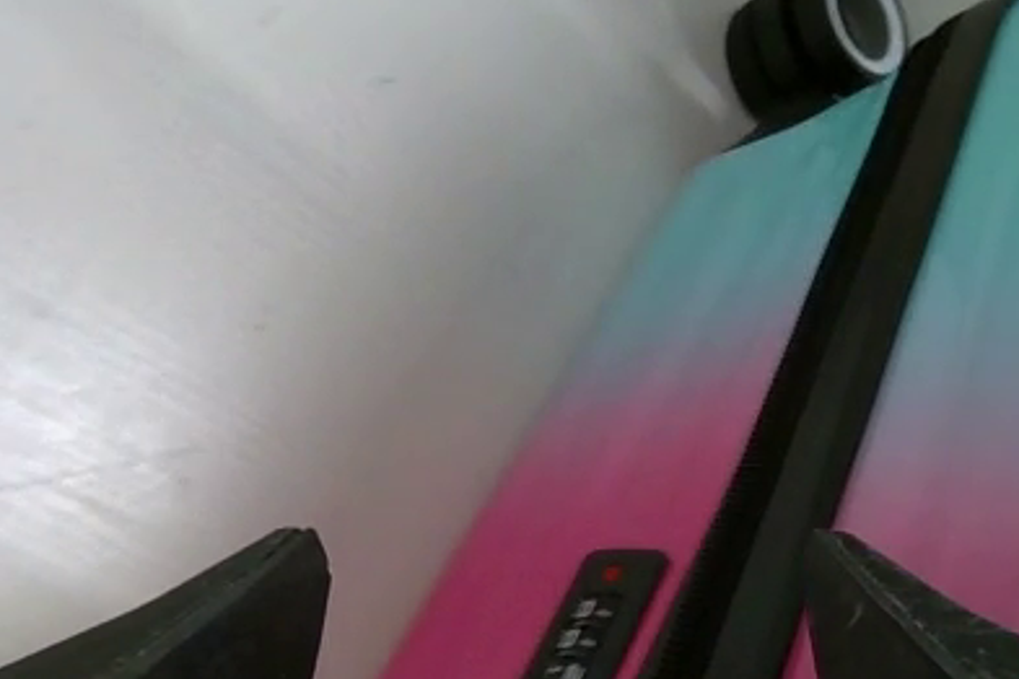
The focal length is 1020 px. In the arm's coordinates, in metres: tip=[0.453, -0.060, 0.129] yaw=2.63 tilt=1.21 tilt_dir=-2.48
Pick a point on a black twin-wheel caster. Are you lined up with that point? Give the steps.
Black twin-wheel caster: at (823, 34)
Where the gripper would land, going straight down: (203, 567)
Offset right in the picture ≈ 0.199 m
Offset up in the picture ≈ 0.195 m
Picture right, in the arm's axes = (cos(yaw), sin(yaw)) = (cos(2.63), sin(2.63)) = (-0.872, 0.490)
Picture up, in the arm's axes = (-sin(yaw), cos(yaw)) = (-0.490, -0.872)
Move = offset right × picture right + offset up × picture up = 0.199 × (-0.872, 0.490) + 0.195 × (-0.490, -0.872) = (-0.269, -0.073) m
Goal = tip + move = (0.453, -0.060) + (-0.269, -0.073) = (0.184, -0.133) m
Length of the move = √((-0.269)² + (-0.073)²) = 0.279 m
Lined up (within 0.02 m)? 0.279 ≥ 0.02, so no
